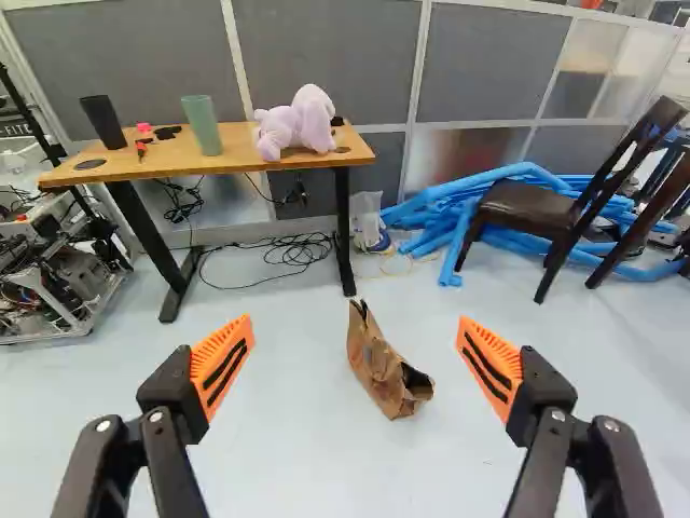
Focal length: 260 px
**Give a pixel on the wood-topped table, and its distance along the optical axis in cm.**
(x=232, y=158), 88 centimeters

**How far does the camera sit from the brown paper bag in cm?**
83 centimeters

